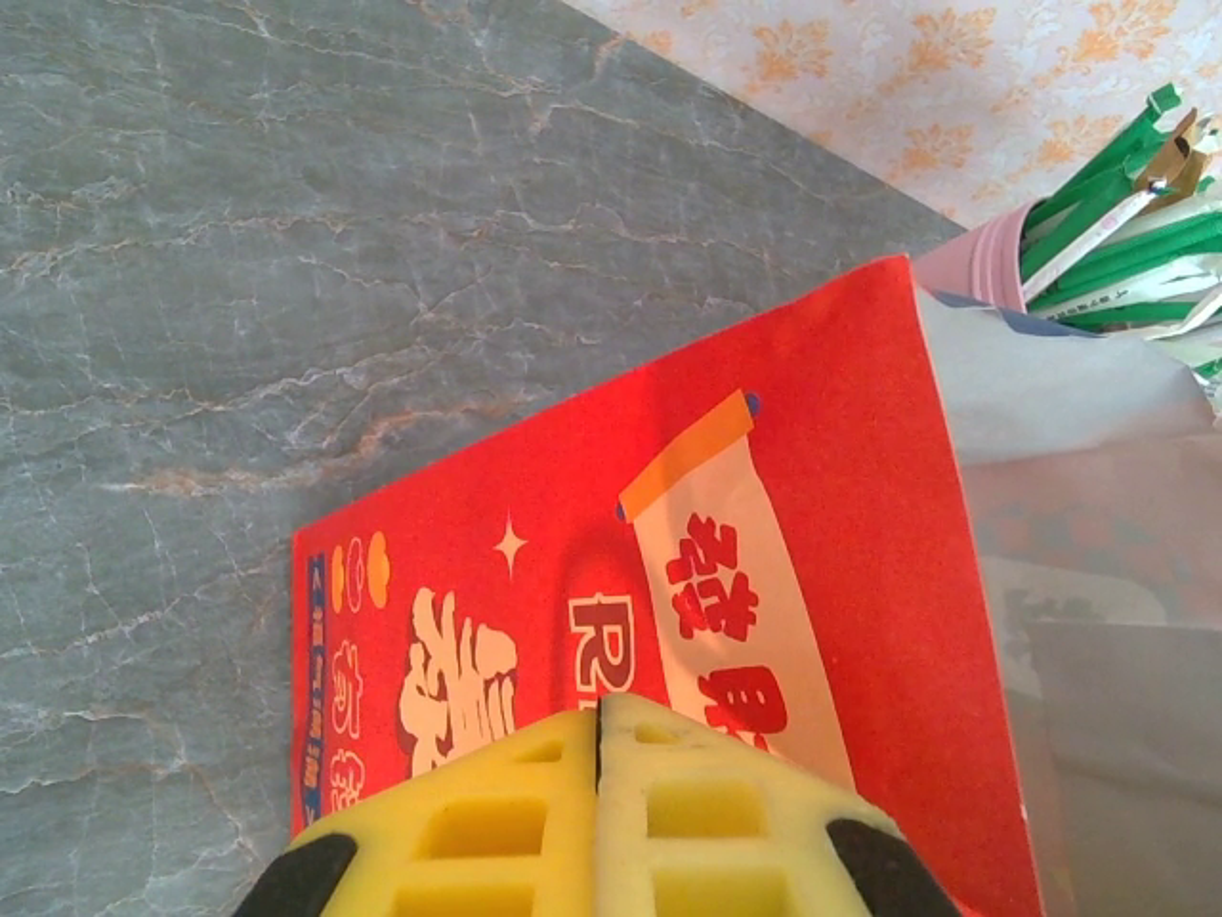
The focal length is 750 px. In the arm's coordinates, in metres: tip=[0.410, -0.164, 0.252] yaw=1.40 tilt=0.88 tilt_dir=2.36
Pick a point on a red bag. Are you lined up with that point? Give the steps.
Red bag: at (728, 535)
Spot straight below the gripper: (267, 672)
Gap right in the image ≈ 0.012 m
Gap up in the image ≈ 0.025 m
Image right, in the arm's axes = (cos(yaw), sin(yaw)) = (cos(1.40), sin(1.40)) = (0.170, 0.985)
Image up, in the arm's axes = (-sin(yaw), cos(yaw)) = (-0.985, 0.170)
Move = gap right × image right + gap up × image up = 0.012 × (0.170, 0.985) + 0.025 × (-0.985, 0.170) = (-0.023, 0.016) m
Target = tip + move = (0.410, -0.164) + (-0.023, 0.016) = (0.387, -0.148) m
Distance to move = √((-0.023)² + 0.016²) = 0.028 m
Lined up (within 0.02 m)? 0.028 ≥ 0.02, so no
